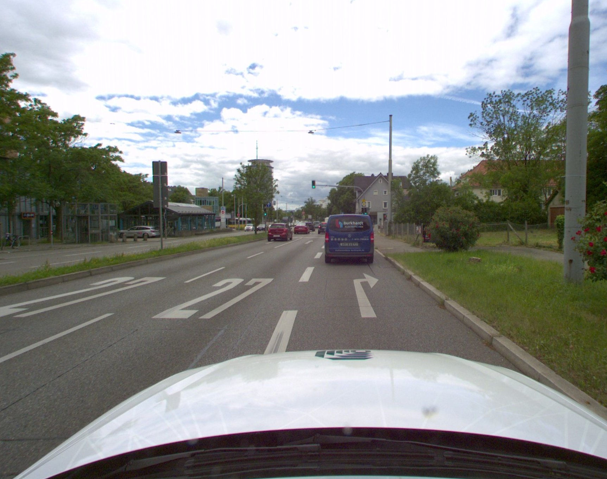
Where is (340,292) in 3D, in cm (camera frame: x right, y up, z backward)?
(82, -113, -742)

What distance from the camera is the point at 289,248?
20.8 m

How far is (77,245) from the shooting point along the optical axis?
1190 inches

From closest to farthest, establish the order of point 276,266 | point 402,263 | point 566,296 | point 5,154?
1. point 566,296
2. point 402,263
3. point 276,266
4. point 5,154

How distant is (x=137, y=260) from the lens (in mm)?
12849

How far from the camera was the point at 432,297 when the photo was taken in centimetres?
671

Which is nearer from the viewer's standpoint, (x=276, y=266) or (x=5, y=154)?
(x=276, y=266)

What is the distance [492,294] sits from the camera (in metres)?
5.90

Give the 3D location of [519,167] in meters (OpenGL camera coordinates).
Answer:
(21.24, 7.00, -31.18)

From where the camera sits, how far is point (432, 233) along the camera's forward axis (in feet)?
41.6

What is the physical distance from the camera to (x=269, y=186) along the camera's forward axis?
3327 cm

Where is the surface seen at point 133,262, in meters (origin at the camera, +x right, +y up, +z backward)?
(-5.73, -0.74, -12.38)

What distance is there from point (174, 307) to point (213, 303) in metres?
0.65

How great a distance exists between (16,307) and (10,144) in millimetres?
22711

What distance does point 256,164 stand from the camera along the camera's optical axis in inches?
1329

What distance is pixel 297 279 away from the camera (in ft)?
30.7

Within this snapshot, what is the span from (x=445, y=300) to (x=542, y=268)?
3.73 meters

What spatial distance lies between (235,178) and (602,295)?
3079 cm

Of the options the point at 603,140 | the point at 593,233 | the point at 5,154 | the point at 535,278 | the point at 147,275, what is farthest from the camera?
the point at 5,154

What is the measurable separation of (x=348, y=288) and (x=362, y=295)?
876 mm

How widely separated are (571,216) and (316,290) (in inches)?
215

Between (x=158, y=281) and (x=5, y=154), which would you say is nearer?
(x=158, y=281)

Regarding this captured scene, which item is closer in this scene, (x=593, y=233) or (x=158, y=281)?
(x=593, y=233)
